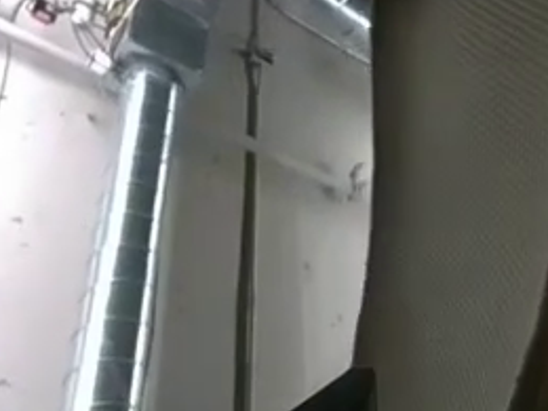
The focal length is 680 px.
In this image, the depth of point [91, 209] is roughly 104.4 in.
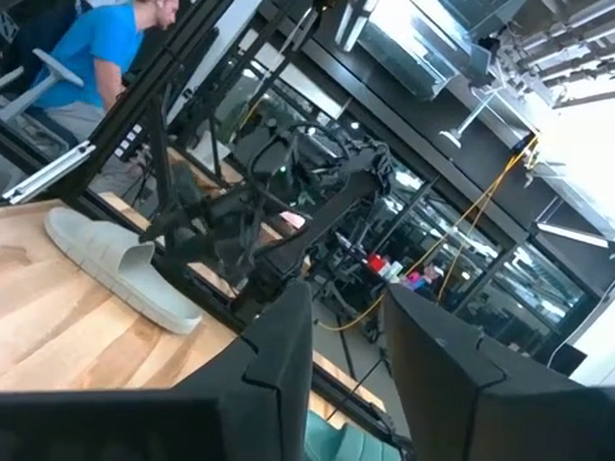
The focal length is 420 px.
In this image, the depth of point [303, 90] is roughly 172.8 in.
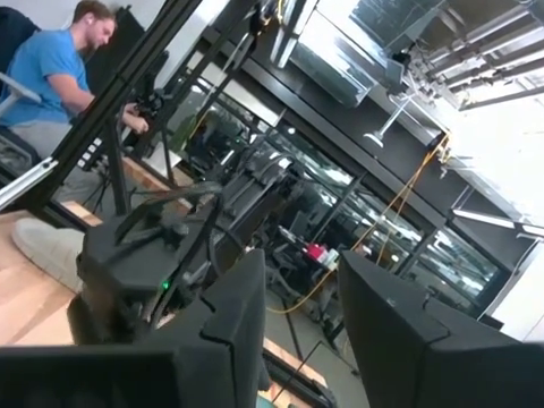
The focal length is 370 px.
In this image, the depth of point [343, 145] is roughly 179.6 in.
